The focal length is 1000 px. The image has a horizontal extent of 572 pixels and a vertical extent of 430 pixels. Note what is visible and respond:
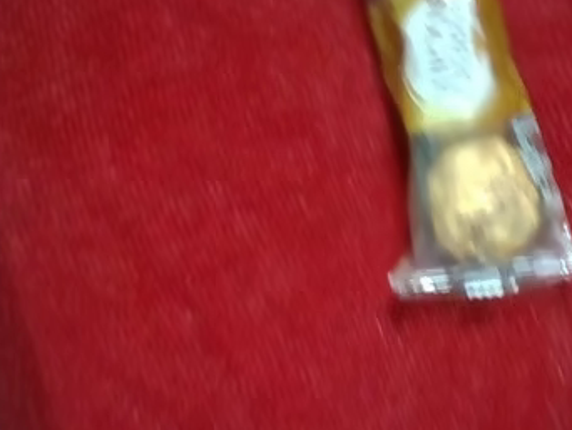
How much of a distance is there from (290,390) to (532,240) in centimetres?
9.0

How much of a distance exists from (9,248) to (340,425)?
12.0cm

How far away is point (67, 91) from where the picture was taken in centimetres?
32.6

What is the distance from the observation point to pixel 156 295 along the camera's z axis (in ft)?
1.055

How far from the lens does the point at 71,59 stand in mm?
326

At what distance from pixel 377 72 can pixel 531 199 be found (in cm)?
6.6

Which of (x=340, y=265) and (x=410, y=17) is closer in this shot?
(x=410, y=17)

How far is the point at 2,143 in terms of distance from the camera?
0.327 m

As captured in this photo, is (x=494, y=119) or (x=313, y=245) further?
(x=313, y=245)

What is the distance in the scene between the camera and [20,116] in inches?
12.86

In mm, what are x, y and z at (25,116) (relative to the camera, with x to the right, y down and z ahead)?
(-83, -31, 326)

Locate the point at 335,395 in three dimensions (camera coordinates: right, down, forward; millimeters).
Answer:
(16, 57, 316)

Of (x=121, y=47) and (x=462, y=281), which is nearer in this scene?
(x=462, y=281)

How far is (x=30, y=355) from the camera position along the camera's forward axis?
0.325m

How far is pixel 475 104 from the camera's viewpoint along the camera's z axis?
0.915ft

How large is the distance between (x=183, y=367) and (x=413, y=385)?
74 mm

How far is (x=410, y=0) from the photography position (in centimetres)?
28.3

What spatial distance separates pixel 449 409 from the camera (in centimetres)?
31.3

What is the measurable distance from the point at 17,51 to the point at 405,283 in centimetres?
14.3

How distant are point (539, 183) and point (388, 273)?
5.6 centimetres

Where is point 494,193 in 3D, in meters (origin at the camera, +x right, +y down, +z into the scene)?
(0.058, -0.006, 0.282)
